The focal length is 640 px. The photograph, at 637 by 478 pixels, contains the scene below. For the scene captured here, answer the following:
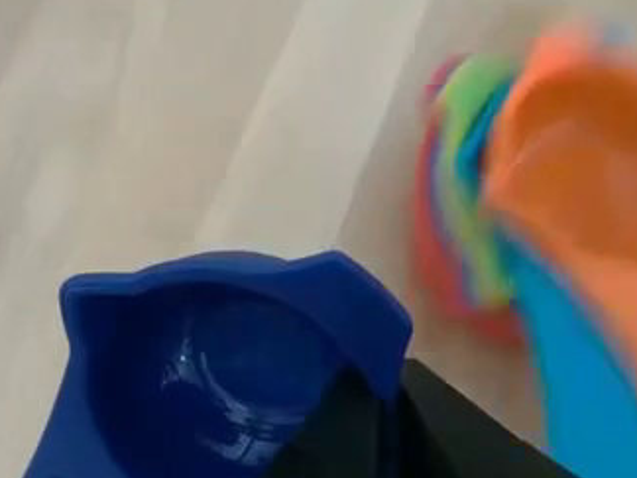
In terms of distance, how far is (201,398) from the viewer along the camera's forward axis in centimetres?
11.7

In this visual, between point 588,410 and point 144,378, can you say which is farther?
point 588,410

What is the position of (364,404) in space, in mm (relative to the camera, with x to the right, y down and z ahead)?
(6, 23, 86)

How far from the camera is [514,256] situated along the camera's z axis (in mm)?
155

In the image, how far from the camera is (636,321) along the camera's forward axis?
147mm

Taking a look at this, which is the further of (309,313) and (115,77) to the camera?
(115,77)

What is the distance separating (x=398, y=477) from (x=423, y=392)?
0.013 meters

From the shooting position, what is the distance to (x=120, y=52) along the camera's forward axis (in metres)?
0.251

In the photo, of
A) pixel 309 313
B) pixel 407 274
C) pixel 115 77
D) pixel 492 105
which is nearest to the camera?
pixel 309 313

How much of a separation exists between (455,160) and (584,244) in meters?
0.038

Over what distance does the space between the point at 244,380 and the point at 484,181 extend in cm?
8.1

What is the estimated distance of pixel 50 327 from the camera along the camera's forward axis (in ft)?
0.703

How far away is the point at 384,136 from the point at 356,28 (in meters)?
0.048

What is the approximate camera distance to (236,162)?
0.235m

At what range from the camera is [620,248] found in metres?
0.157

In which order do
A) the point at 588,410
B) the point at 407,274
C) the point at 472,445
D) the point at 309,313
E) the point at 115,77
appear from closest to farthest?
the point at 472,445
the point at 309,313
the point at 588,410
the point at 407,274
the point at 115,77

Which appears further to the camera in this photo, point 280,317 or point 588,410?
point 588,410

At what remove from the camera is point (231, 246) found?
8.83 inches

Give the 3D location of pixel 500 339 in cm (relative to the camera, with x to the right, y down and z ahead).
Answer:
(6.2, 3.4, 21.3)

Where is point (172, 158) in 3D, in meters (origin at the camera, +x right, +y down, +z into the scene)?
(-0.053, -0.029, 0.236)

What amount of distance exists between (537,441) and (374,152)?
115mm

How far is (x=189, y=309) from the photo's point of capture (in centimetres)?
11.0

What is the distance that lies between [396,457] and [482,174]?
0.092 metres
